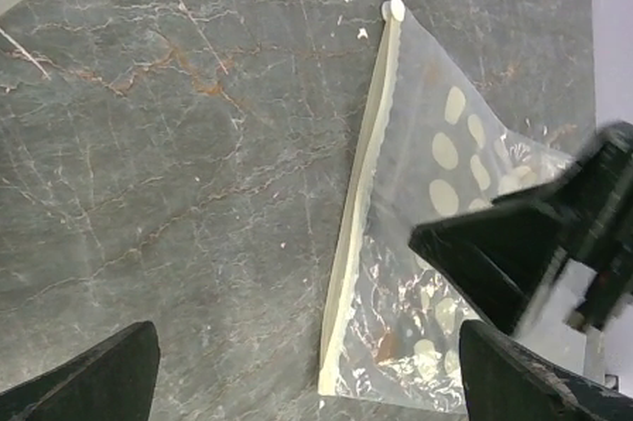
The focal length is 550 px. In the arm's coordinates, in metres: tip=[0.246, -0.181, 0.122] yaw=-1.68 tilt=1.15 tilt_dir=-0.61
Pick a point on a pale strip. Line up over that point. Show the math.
Pale strip: at (356, 219)
Where the gripper would land: (109, 321)
Gap right in the image ~ 0.161 m
Gap up in the image ~ 0.056 m
Image right, in the arm's axes = (cos(yaw), sin(yaw)) = (cos(-1.68), sin(-1.68)) = (-0.109, -0.994)
Image up, in the arm's axes = (-sin(yaw), cos(yaw)) = (0.994, -0.109)
Move = gap right * image right + gap up * image up = 0.161 * (-0.109, -0.994) + 0.056 * (0.994, -0.109) = (0.038, -0.166) m
Target = tip + move = (0.246, -0.181) + (0.038, -0.166) = (0.284, -0.347) m
Length of the move = sqrt(0.038**2 + (-0.166)**2) = 0.170 m
Lined up already (within 0.02 m)? 0.170 >= 0.02, so no
